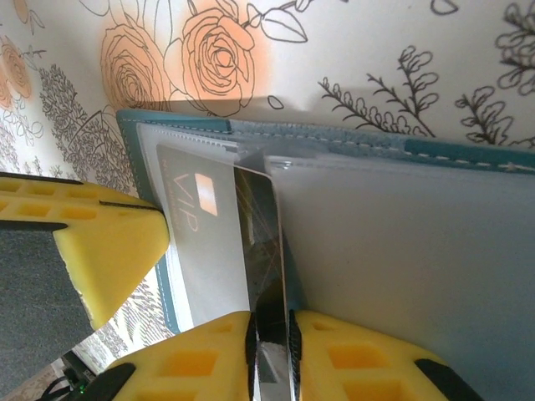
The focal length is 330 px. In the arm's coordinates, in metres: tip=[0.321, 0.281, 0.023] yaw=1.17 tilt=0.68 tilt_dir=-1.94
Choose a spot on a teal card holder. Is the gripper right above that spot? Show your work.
Teal card holder: at (334, 138)
Where the gripper would land: (274, 324)
Offset right in the picture ≈ 0.012 m
Offset up in the picture ≈ 0.055 m
Picture right, in the arm's axes = (cos(yaw), sin(yaw)) = (cos(1.17), sin(1.17)) = (0.390, 0.921)
Picture up, in the arm's axes = (-sin(yaw), cos(yaw)) = (-0.921, 0.390)
Move = offset right * picture right + offset up * picture up = 0.012 * (0.390, 0.921) + 0.055 * (-0.921, 0.390) = (-0.046, 0.033) m
Target = tip + move = (0.321, 0.281) + (-0.046, 0.033) = (0.275, 0.314) m
Length of the move = sqrt((-0.046)^2 + 0.033^2) = 0.057 m
Lined up (within 0.02 m)? 0.057 >= 0.02, so no
